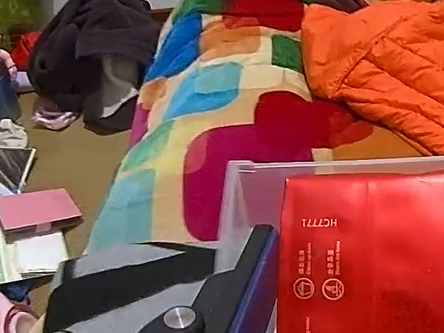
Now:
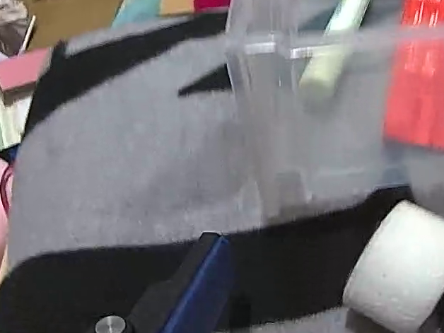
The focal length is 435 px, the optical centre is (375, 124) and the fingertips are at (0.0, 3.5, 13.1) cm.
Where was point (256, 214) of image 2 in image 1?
out of view
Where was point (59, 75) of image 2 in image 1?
[69, 291]
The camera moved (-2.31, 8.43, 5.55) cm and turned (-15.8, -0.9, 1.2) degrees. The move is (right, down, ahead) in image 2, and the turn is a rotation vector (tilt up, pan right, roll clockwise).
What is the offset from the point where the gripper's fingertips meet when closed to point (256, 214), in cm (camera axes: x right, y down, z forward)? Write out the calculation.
Match in image 1: out of view, so can't triangulate
Estimated depth ≈ 16.0 cm
Right of the camera ≈ -4.6 cm
Down from the camera ≈ 3.5 cm
From the fingertips = (right, down, depth) - fingertips = (-4.6, 3.5, 16.0) - (0.0, 3.5, 13.1) = (-4.6, 0.0, 2.9) cm
Between the fingers? no
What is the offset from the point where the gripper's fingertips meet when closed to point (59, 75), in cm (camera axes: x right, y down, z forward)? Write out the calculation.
Match in image 1: (69, 291)
Lens distortion: too large to triangulate
Estimated depth ≈ 20.6 cm
Right of the camera ≈ -18.7 cm
Down from the camera ≈ -2.9 cm
From the fingertips = (right, down, depth) - fingertips = (-18.7, -2.9, 20.6) - (0.0, 3.5, 13.1) = (-18.7, -6.4, 7.5) cm
Between the fingers? no
